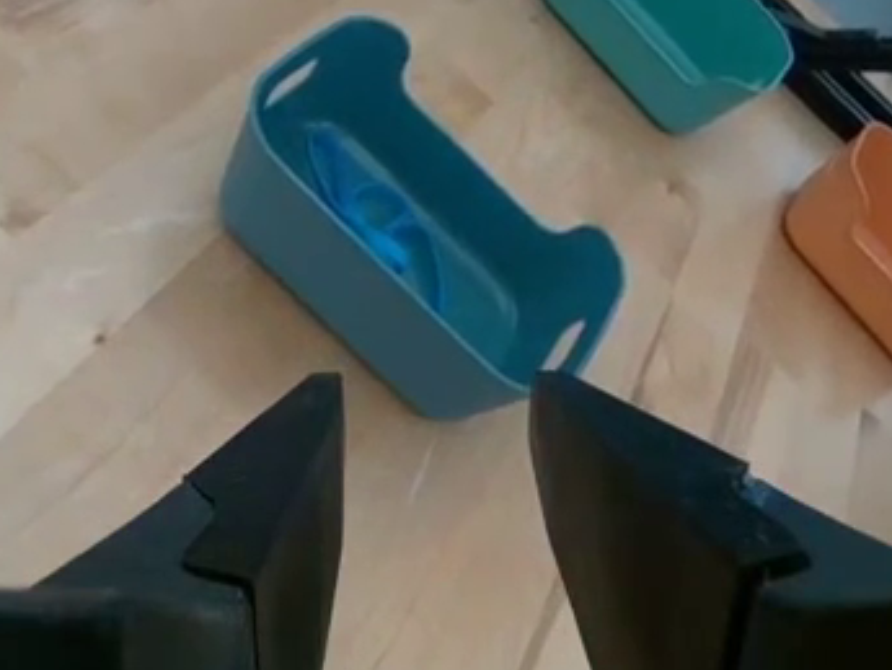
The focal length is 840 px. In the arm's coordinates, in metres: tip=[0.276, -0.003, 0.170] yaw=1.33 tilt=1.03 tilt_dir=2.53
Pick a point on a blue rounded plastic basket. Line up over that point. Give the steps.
Blue rounded plastic basket: at (412, 213)
Where the gripper would land: (75, 639)
Error right in the picture ~ 0.113 m
Error up in the picture ~ 0.185 m
Picture right, in the arm's axes = (cos(yaw), sin(yaw)) = (cos(1.33), sin(1.33)) = (0.238, 0.971)
Picture up, in the arm's axes = (-sin(yaw), cos(yaw)) = (-0.971, 0.238)
Move = error right * picture right + error up * picture up = 0.113 * (0.238, 0.971) + 0.185 * (-0.971, 0.238) = (-0.153, 0.154) m
Target = tip + move = (0.276, -0.003) + (-0.153, 0.154) = (0.123, 0.151) m
Distance to move = sqrt((-0.153)**2 + 0.154**2) = 0.217 m
Lined up before the move (within 0.02 m)? 0.217 >= 0.02, so no
